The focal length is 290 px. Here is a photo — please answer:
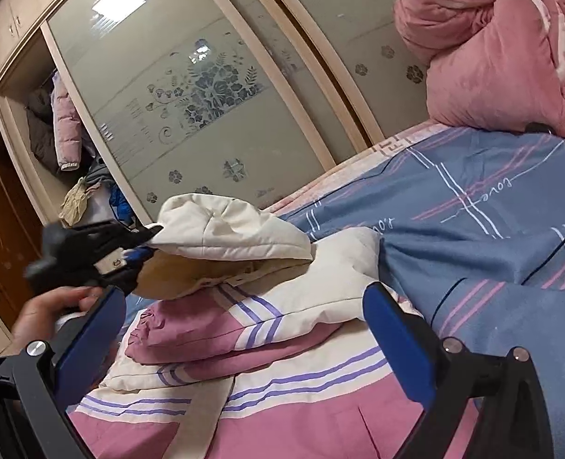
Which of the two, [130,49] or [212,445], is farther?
[130,49]

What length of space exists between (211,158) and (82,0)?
1079 mm

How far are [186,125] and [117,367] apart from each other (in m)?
0.91

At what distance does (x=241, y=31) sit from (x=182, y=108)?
1.258 feet

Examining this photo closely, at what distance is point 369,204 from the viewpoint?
58.1cm

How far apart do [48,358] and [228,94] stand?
1.08 meters

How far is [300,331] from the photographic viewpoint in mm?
297

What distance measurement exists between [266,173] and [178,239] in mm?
792

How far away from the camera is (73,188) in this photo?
1.19 meters

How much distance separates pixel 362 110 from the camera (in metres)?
0.99

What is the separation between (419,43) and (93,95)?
1.29m

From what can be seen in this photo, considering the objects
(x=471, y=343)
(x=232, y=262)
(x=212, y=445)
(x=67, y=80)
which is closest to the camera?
(x=471, y=343)

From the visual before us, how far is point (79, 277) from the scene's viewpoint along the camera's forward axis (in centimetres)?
24.9

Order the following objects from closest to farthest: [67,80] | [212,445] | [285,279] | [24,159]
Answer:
[212,445] → [285,279] → [67,80] → [24,159]

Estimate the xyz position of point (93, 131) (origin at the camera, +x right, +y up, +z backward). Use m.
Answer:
(-0.822, 0.422, -1.001)

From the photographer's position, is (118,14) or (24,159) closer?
(118,14)

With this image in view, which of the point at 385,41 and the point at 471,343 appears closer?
the point at 471,343

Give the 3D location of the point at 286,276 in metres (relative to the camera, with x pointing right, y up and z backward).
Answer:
(0.006, -0.060, -0.366)

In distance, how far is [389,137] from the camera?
3.373 feet

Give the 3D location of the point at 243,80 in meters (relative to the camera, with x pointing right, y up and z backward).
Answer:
(-0.136, 0.554, -0.959)

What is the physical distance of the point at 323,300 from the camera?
0.30m

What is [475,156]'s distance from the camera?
46.9 cm

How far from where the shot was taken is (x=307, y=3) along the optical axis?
839 millimetres
